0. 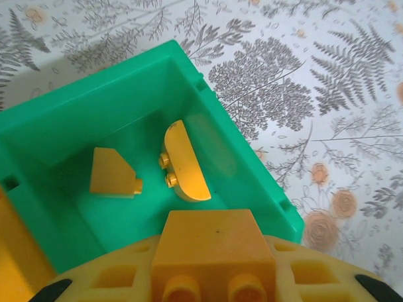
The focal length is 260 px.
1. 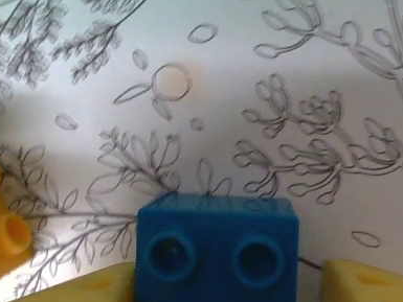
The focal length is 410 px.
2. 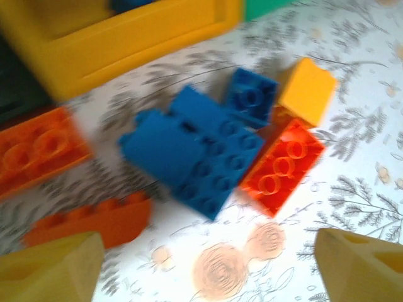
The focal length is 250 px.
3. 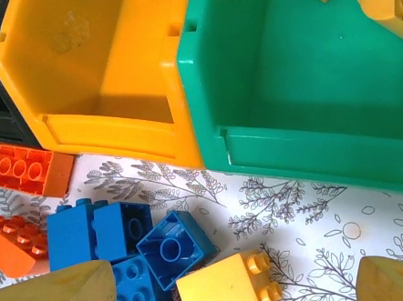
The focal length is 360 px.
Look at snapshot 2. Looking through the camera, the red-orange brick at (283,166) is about 167 millimeters away.
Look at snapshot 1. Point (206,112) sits 97 millimeters from the camera.
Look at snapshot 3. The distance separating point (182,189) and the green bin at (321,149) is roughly 103 millimeters.
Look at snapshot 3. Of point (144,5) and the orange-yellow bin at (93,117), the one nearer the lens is the orange-yellow bin at (93,117).
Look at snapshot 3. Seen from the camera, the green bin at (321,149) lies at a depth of 156 millimeters.
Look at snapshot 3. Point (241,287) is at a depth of 171 millimeters.
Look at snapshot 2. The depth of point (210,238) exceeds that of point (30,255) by 98 millimeters.
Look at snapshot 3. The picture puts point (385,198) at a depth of 178 millimeters.
